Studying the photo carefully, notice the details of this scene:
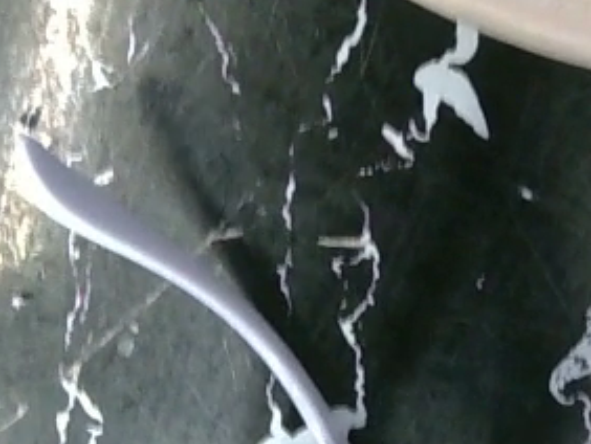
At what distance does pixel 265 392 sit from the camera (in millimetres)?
124

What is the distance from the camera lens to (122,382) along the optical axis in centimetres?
12.9

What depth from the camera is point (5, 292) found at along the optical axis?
131 mm

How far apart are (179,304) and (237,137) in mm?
27

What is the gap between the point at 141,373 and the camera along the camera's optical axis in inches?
5.03

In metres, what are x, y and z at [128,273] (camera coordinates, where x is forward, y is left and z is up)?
(0.125, 0.024, -0.007)

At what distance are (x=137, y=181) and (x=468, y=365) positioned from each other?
55 millimetres

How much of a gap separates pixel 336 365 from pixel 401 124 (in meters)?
0.038

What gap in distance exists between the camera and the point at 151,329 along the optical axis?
12.6 cm

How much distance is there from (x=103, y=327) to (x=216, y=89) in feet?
0.134

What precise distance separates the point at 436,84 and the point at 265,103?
2.4 cm

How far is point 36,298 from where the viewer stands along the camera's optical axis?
13.0cm

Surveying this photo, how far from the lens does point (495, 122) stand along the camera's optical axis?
105 mm

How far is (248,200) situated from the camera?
11.9cm

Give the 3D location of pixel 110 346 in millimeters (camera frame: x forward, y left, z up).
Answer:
(128, 27, -18)

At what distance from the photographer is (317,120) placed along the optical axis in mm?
112

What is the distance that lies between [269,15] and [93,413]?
67 millimetres

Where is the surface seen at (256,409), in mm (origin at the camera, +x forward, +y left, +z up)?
(125, 5, -27)
